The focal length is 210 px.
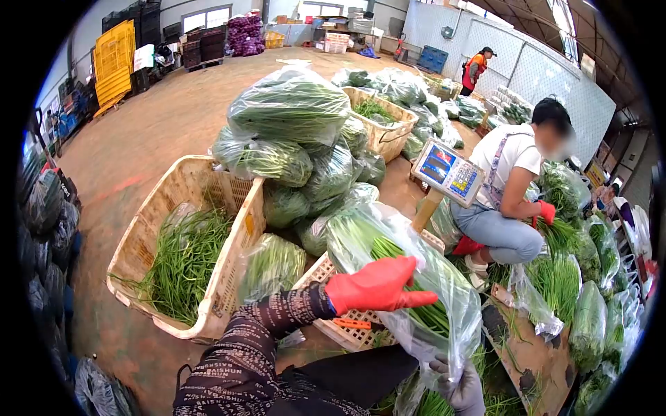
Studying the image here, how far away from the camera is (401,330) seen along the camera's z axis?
384 millimetres

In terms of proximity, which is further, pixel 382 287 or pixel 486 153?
pixel 486 153

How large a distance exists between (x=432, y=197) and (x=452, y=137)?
1349 millimetres

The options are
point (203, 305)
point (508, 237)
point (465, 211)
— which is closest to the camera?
point (203, 305)

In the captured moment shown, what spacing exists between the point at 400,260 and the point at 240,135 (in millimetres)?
682

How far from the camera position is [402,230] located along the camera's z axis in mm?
440

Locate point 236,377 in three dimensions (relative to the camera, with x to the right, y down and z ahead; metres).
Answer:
(-0.102, 0.163, 0.144)

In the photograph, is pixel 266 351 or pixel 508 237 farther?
pixel 508 237

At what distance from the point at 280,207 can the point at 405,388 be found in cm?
82.0

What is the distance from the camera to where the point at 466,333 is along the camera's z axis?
1.031 feet

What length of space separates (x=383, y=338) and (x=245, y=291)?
470 mm

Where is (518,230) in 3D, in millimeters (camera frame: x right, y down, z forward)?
(691, 66, 605)

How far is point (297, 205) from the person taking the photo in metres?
0.806

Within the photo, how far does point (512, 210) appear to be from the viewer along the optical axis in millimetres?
617

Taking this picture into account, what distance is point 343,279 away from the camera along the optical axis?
0.974 feet

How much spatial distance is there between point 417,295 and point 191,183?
101.4 centimetres

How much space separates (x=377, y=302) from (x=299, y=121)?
62.4cm

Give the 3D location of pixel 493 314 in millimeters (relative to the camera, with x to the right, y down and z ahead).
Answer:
(686, 454, 687)

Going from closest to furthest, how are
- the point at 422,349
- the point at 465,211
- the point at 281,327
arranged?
1. the point at 281,327
2. the point at 422,349
3. the point at 465,211

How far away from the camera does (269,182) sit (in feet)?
2.670

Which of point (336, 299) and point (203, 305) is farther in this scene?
point (203, 305)

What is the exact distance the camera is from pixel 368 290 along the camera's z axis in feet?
0.912

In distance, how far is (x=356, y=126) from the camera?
89.5 cm
